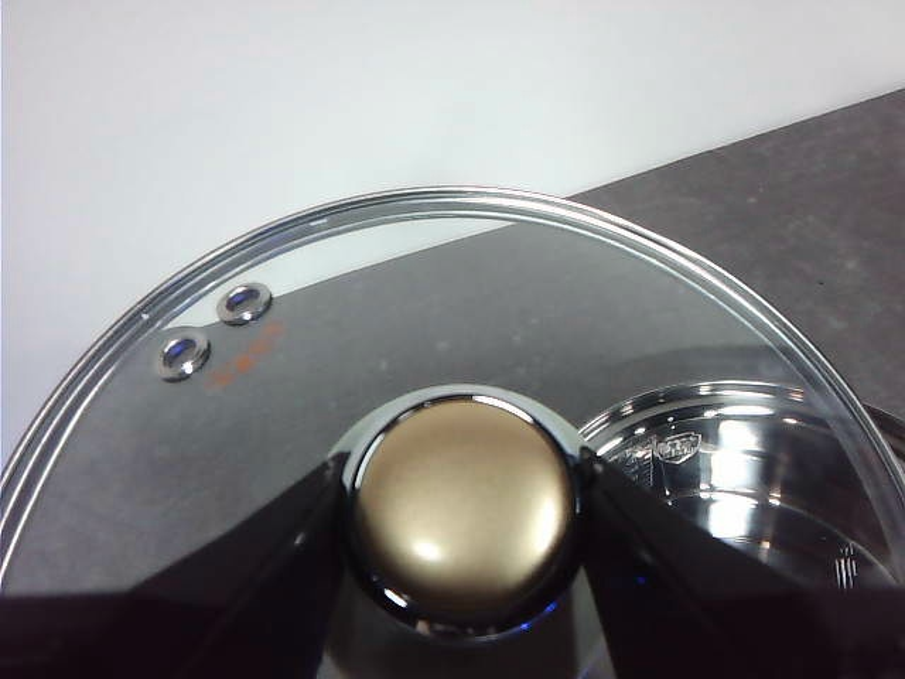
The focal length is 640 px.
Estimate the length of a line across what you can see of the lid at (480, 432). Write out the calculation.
Real size ≈ 26.1 cm
Edge pixels: (28, 432), (877, 432)
Size in pixels = 877 - 28 = 849 px
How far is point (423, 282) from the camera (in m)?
0.72
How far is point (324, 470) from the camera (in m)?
0.12
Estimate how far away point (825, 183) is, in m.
0.76
